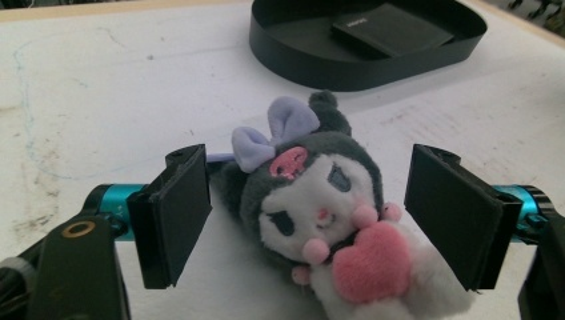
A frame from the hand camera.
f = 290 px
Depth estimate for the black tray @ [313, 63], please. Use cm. 23.6
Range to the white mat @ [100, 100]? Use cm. 20.8
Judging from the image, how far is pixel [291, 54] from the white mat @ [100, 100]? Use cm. 14.8
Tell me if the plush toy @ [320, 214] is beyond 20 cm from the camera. no
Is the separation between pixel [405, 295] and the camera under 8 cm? no
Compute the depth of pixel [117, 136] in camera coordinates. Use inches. 7.4
